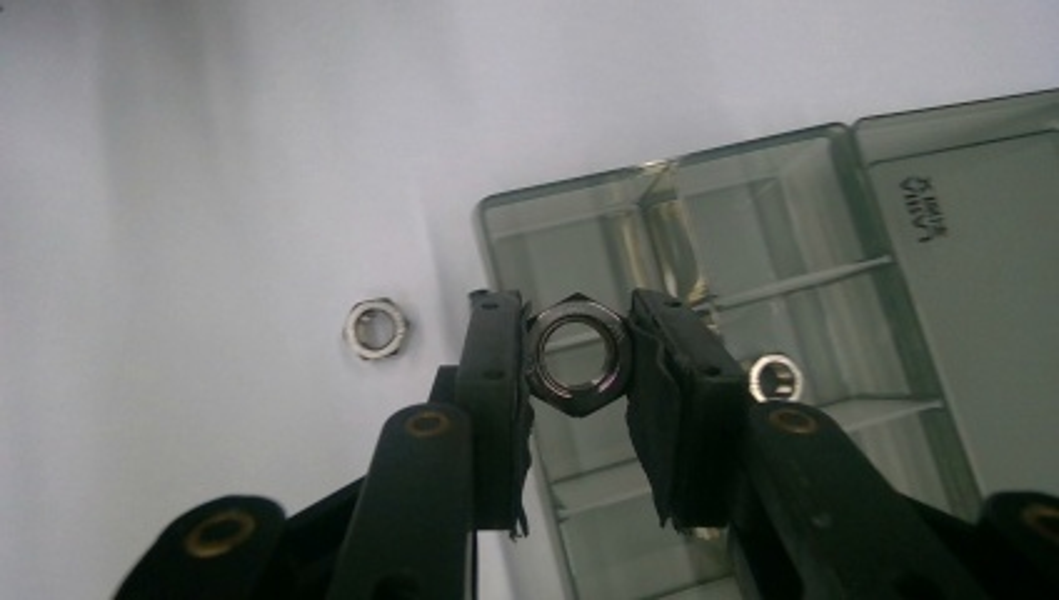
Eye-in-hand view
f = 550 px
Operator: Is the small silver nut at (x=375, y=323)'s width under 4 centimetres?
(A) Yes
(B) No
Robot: (A) Yes
